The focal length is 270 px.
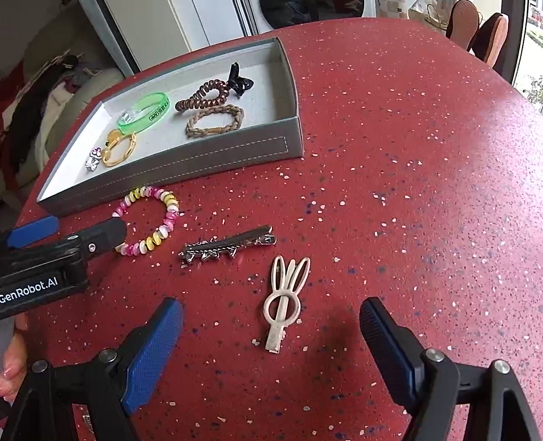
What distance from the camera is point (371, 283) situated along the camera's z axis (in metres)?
0.132

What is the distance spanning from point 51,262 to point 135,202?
0.405 ft

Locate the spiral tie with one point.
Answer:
(223, 89)

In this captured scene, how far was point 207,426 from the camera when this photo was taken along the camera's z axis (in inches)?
4.13

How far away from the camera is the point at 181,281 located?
0.520 ft

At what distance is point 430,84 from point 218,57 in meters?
0.266

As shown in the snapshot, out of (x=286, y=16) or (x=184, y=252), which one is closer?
(x=184, y=252)

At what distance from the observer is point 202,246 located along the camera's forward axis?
0.530 ft

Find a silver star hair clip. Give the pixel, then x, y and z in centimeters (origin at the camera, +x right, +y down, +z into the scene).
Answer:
(230, 245), at (-2.5, 1.5, 15.7)

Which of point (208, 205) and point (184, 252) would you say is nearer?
point (184, 252)

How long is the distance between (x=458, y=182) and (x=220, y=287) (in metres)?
0.177

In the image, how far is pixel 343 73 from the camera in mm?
263

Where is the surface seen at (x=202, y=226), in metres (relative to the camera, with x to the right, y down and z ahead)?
(-0.048, 0.004, 0.179)

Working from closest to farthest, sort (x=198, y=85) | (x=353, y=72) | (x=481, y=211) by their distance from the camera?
(x=481, y=211), (x=353, y=72), (x=198, y=85)

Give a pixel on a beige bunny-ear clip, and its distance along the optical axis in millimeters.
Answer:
(284, 303), 133 millimeters

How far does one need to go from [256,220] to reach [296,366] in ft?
0.307

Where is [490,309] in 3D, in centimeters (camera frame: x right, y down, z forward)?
(12.3, 4.8, 10.4)

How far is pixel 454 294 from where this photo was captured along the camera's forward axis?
116mm

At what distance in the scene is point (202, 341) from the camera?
13.4cm

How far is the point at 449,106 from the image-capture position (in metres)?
0.201
